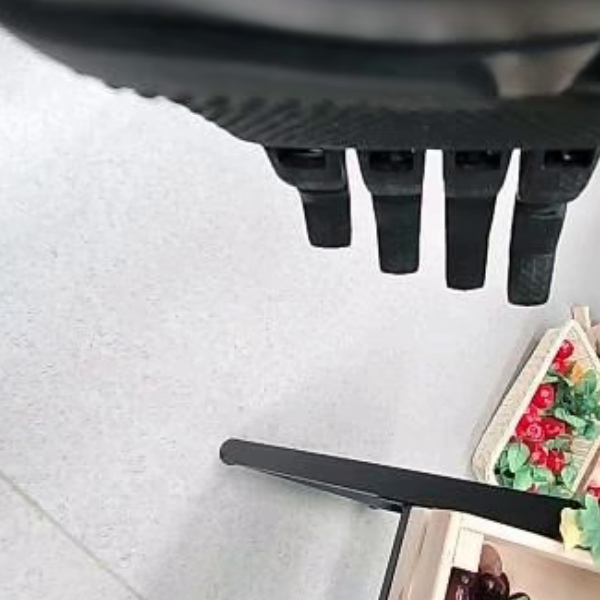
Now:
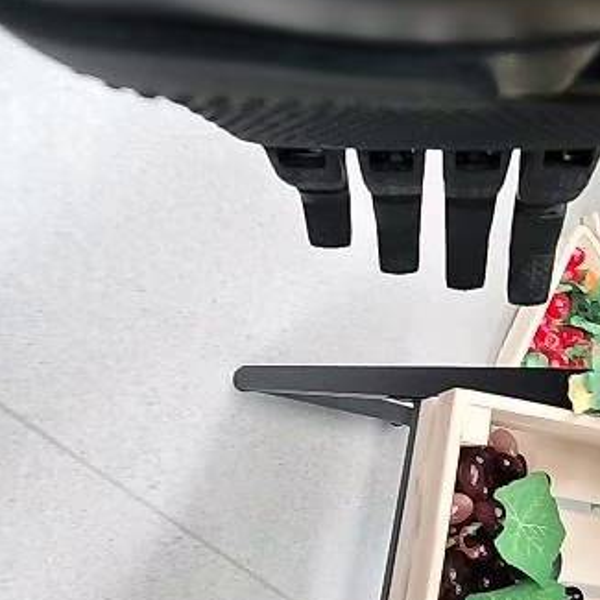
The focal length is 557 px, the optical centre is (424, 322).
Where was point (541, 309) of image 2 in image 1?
[526, 399]
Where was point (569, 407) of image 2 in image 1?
[559, 540]
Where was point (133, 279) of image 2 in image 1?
[140, 346]
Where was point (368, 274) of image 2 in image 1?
[363, 354]
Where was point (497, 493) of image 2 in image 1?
out of view
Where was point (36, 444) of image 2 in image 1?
[18, 506]
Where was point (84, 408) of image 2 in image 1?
[71, 473]
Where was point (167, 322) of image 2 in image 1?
[165, 390]
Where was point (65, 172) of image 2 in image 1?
[93, 240]
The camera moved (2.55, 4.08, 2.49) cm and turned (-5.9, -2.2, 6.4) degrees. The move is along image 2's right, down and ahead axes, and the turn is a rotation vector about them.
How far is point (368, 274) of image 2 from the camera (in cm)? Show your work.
Match in image 1: (363, 354)
Lens distortion: small
Without the rotation = (363, 354) rotated by (5.9, 2.2, -6.4) degrees = (385, 302)
Shift in y = 302 - 274 = 28 px
Pixels from centre = 302 - 322 = -20 px
Depth = (focal length * move down - pixels from centre * move ahead) / shift = (557 * 4.08 - (-20) * 2.49) / 28 = (2272.56 - (-49.8)) / 28 = 2322.36 / 28 = 82.9 cm
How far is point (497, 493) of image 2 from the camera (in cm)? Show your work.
Match in image 1: out of view, so can't triangulate
Estimated depth ~ 38.3 cm
